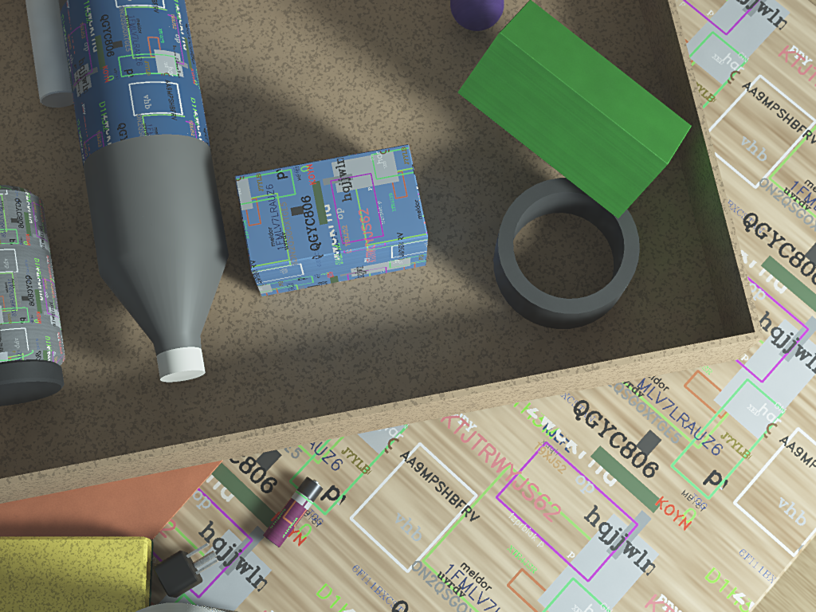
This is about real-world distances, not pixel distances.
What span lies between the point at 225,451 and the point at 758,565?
1.218 feet

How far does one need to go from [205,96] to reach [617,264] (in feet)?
1.069

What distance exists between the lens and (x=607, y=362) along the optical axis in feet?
2.931

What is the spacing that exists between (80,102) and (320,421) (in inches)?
10.85

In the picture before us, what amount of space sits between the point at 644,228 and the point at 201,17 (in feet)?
1.196

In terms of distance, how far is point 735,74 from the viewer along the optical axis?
3.361 feet

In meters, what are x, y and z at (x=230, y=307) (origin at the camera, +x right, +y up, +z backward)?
(-0.126, -0.001, -0.975)

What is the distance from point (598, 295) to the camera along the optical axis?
3.047ft

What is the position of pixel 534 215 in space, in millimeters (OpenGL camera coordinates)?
(90, 65, -981)

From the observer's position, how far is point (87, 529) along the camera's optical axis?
0.941 m

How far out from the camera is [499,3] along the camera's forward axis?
99.7 centimetres

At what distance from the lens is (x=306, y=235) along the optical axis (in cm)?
90.9

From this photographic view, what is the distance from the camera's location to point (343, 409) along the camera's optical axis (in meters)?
0.958

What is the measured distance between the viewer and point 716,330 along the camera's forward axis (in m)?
0.973

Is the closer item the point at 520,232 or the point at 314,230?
the point at 314,230
